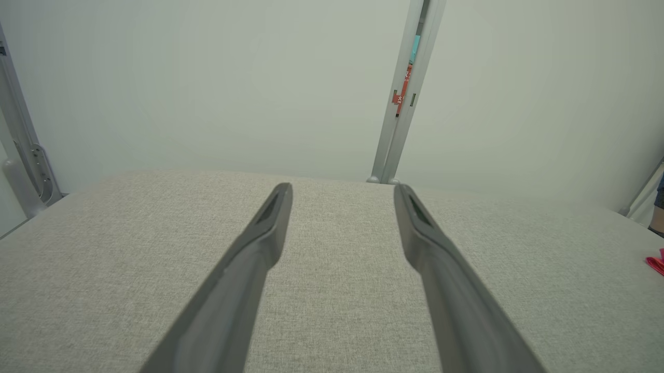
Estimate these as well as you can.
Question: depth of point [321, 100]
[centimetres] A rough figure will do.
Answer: The camera is 67 cm from point [321, 100].

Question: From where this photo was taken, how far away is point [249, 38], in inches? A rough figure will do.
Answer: Point [249, 38] sits about 24 in away.

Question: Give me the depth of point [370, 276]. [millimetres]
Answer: That's 259 mm.

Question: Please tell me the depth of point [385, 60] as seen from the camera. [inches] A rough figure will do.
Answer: Estimated at 25 in.

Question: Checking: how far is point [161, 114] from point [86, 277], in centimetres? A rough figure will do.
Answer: Estimated: 56 cm.

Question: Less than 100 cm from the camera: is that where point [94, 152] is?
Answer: Yes

